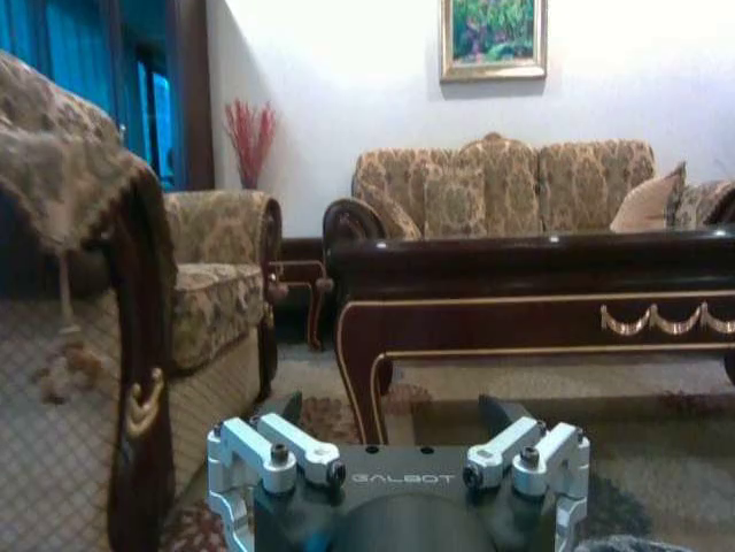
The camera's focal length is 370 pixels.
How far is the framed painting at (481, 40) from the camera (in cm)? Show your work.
Physical size ≈ 76.5 cm
Edges: (441, 40), (546, 40)
Size in pixels = 546 - 441 = 105 px
Distance = focal length * physical size / size in pixels = 370 * 76.5 / 105 = 269.6 cm
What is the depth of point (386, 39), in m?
2.793
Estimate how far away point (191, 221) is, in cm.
146.4
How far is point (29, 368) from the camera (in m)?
0.712
